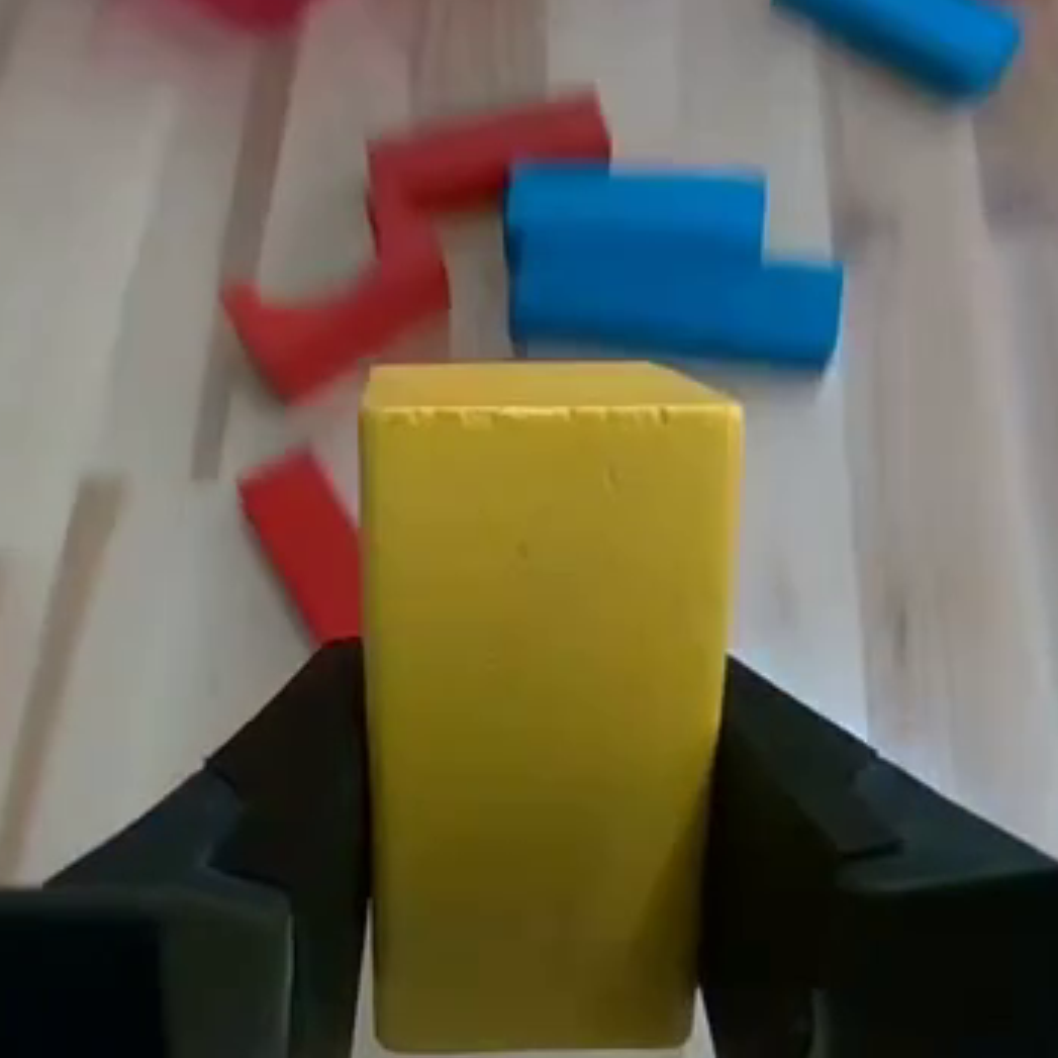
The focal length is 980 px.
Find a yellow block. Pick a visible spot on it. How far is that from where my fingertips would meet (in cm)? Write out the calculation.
Where the fingertips would meet: at (496, 689), depth: about 10.9 cm
Yellow block: at (550, 668), depth: about 7.9 cm
Ahead = object depth - fingertip depth = 7.9 - 10.9 = -3.0 cm
Right of the fingertips: about 0.1 cm
Down from the fingertips: about -0.7 cm
Distance = sqrt(ahead^2 + right^2 + down^2) = sqrt((-3.0)^2 + 0.1^2 + (-0.7)^2) = 3.1 cm
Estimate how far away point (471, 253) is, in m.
0.31
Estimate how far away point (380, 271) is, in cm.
27.8
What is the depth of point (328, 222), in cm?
32.4
